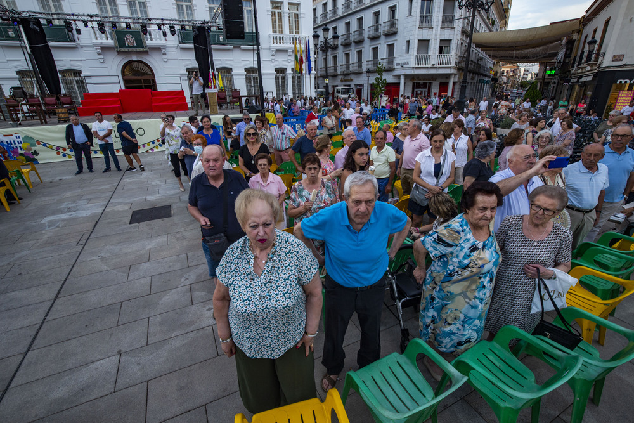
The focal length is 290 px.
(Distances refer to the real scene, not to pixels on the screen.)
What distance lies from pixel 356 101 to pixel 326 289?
1894 cm

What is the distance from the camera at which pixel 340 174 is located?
13.1ft

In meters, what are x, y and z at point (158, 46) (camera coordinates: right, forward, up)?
(-11.10, 20.50, 11.52)

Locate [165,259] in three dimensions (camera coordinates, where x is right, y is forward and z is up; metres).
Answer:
(-2.41, 4.67, -0.76)

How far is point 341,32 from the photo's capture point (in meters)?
39.0

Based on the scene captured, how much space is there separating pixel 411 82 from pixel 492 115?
20.8 meters

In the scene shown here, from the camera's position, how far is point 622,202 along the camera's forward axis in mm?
4043

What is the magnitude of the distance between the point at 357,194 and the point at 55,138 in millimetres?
13654

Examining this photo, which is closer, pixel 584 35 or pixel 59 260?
pixel 59 260

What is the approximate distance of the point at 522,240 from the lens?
2375 millimetres

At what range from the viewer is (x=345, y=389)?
2.05 m

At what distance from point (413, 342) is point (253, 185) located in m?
2.69

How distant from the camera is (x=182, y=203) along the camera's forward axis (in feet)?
22.9

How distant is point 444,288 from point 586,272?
1.73 meters

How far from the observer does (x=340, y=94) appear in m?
30.8

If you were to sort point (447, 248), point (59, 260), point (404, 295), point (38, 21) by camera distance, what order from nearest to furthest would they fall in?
point (447, 248), point (404, 295), point (59, 260), point (38, 21)

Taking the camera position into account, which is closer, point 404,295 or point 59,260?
point 404,295

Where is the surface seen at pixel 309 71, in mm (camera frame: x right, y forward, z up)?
(-472, 18969, 9062)

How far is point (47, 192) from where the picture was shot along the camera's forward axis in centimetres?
791

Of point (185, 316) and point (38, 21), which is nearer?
point (185, 316)

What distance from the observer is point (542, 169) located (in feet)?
9.43

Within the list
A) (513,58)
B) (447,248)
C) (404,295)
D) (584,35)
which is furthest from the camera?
(513,58)

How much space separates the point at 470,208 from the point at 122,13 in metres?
25.9
